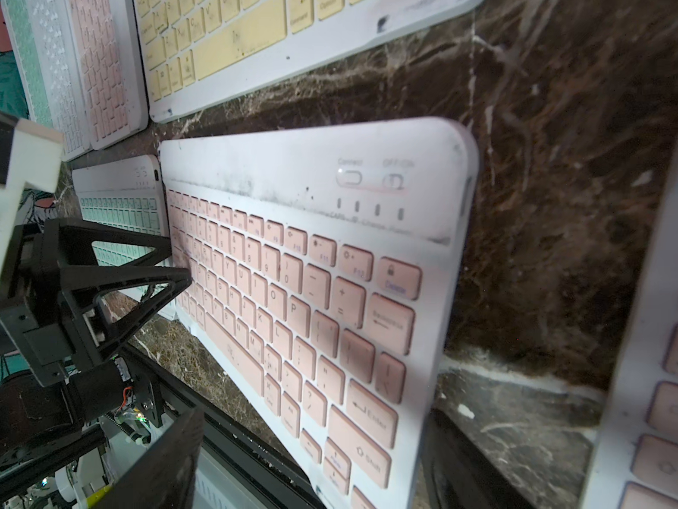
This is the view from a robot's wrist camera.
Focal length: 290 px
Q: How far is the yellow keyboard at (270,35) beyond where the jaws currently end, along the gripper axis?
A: about 0.119 m
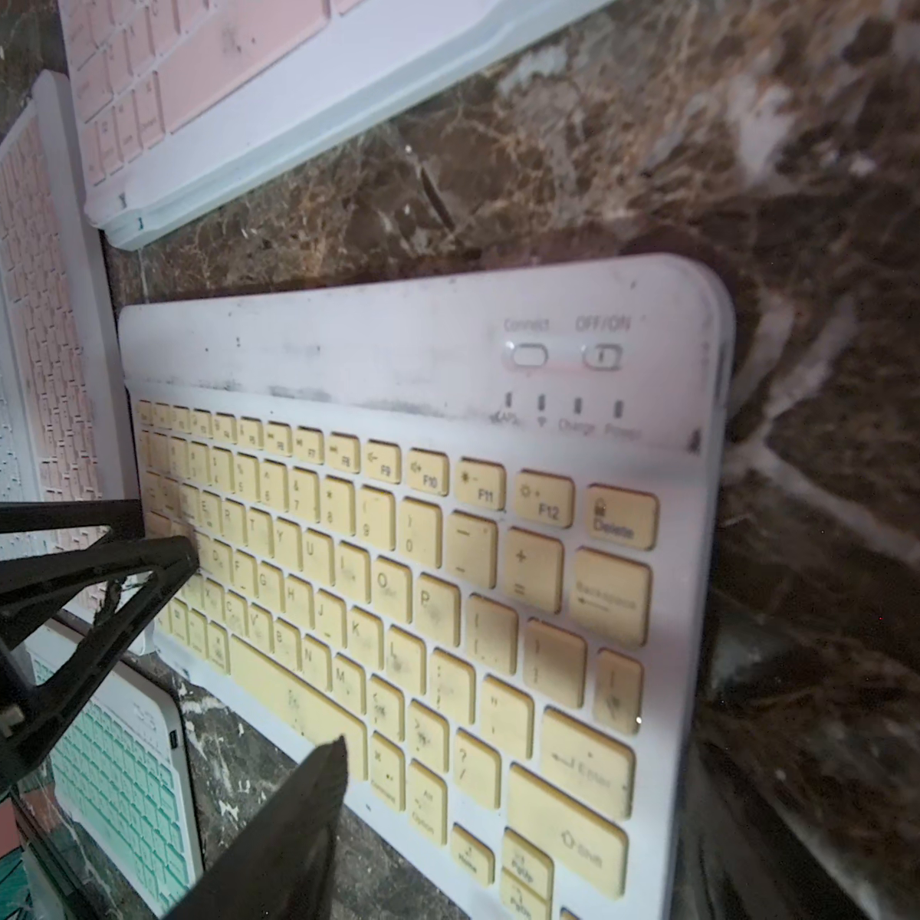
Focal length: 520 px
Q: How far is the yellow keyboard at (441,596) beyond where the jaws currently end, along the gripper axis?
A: about 0.035 m
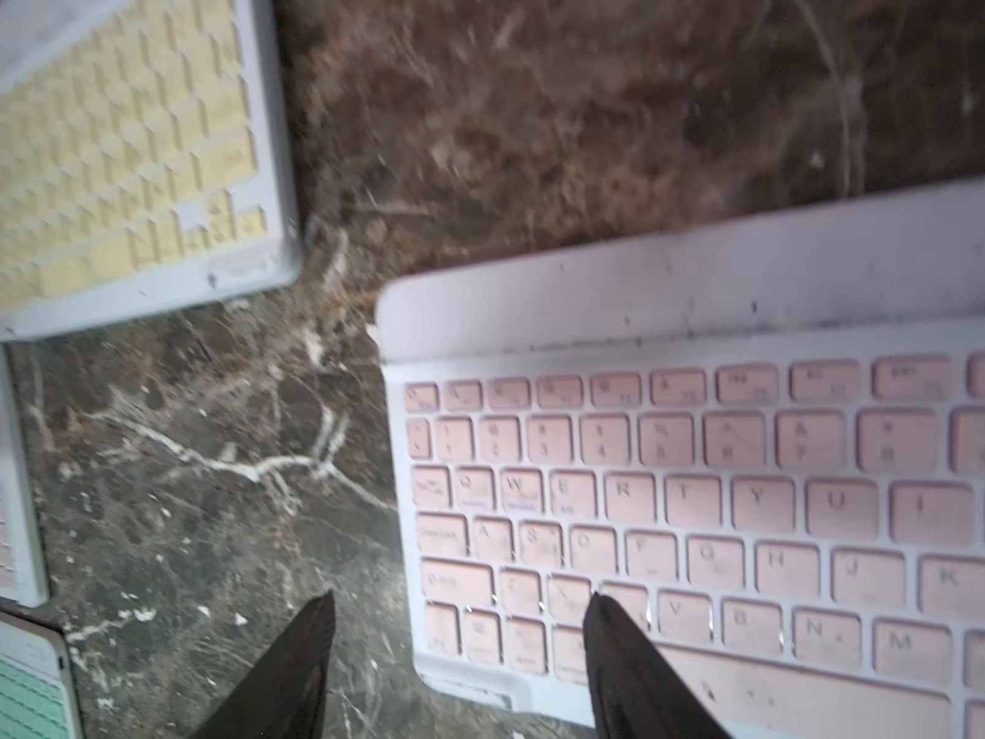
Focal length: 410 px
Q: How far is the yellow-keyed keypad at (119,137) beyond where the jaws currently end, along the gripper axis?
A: about 0.155 m
